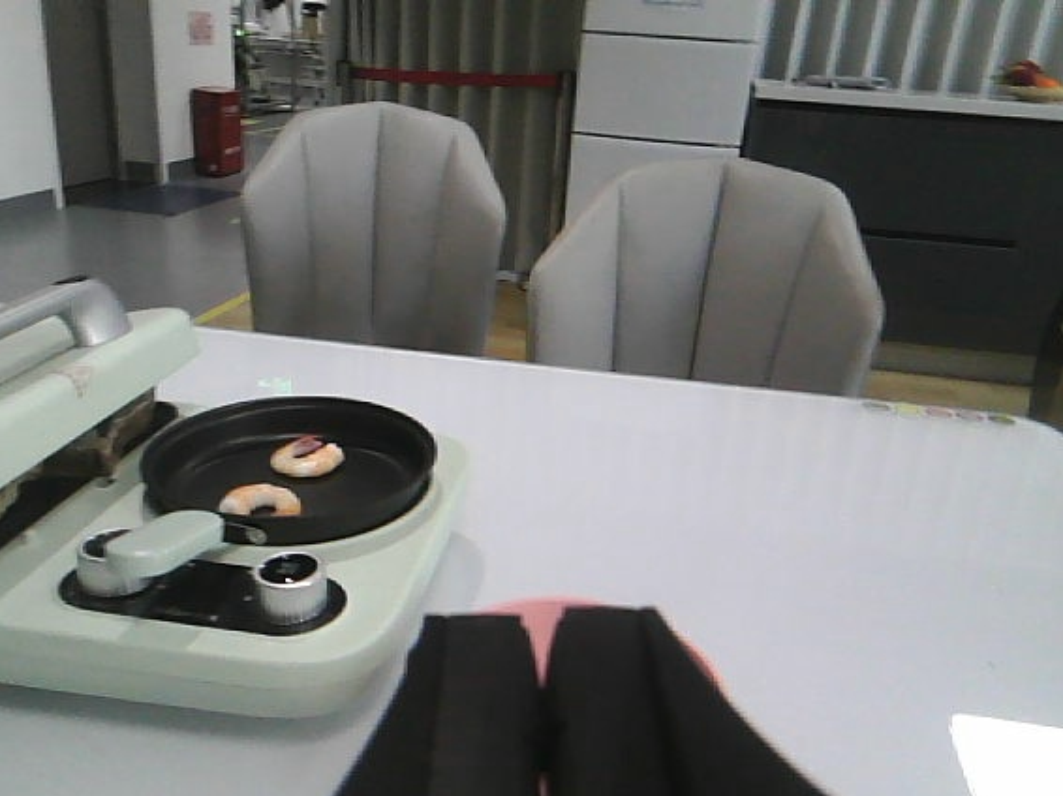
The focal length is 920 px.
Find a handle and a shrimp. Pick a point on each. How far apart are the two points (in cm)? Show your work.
Handle: at (85, 305), depth ~ 51.4 cm
Shrimp: at (307, 459), depth ~ 55.5 cm
Gap across the image ~ 14.2 cm
Depth gap = 55.5 - 51.4 = 4.1 cm
Total distance = sqrt(gap across the image**2 + depth gap**2) = sqrt(14.2**2 + 4.1**2) = 14.8 cm
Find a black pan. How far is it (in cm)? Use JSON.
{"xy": [215, 451], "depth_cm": 56.9}
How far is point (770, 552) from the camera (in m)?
0.616
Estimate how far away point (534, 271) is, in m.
1.300
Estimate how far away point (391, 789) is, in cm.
7.8
